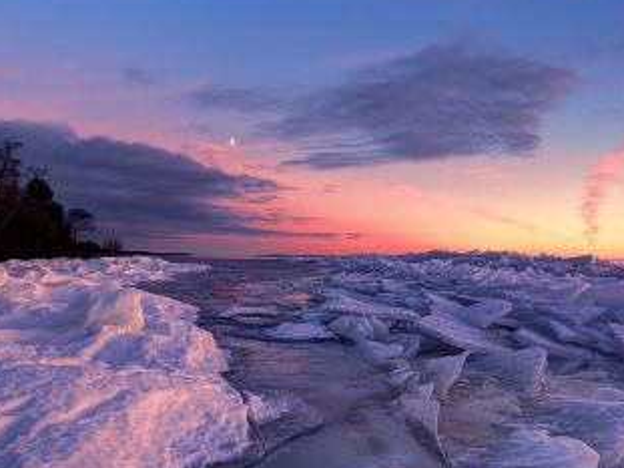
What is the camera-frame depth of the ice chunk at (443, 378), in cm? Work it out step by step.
Edge pixels: (467, 351), (439, 398)
Physical size across the line of sight ≈ 36.9 cm
Apparent size = √((467 − 439)² + (398 − 351)²) = 55 px
Focal length ≈ 620 px
Distance from the camera = focal length × physical size / apparent size = 620 × 36.9 / 55 = 416.0 cm
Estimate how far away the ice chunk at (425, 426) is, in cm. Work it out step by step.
Edge pixels: (410, 388), (444, 459)
Physical size across the line of sight ≈ 40.9 cm
Apparent size = √((444 − 410)² + (459 − 388)²) = 79 px
Distance from the camera = focal length × physical size / apparent size = 620 × 40.9 / 79 = 321.0 cm
